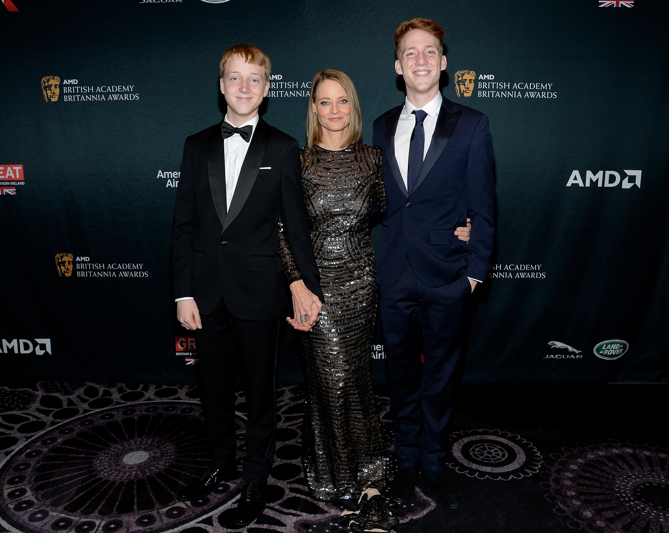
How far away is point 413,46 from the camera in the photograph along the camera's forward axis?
210 cm

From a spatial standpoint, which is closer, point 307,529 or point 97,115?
point 307,529

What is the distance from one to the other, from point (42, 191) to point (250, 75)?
235 centimetres

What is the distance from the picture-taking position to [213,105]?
11.3 feet

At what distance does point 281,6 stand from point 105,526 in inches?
126

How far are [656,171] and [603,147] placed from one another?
415mm

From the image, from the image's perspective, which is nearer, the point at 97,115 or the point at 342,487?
the point at 342,487

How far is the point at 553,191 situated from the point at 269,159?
2289mm

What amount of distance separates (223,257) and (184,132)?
5.67 feet

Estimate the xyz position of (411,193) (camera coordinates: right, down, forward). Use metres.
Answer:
(0.34, -0.32, 2.15)

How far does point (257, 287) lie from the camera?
2.15 m

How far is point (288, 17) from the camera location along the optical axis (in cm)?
334

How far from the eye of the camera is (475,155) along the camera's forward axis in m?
2.12

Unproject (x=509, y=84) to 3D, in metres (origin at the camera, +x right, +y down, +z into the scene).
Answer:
(1.19, -1.25, 3.38)

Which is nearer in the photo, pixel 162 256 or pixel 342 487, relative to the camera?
pixel 342 487

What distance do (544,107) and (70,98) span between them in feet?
10.9

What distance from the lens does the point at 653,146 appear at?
3.44 metres

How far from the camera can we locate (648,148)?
135 inches

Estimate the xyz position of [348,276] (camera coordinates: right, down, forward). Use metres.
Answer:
(0.06, 0.05, 2.17)

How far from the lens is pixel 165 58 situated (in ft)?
11.2

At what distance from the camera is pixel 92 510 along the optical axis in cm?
235
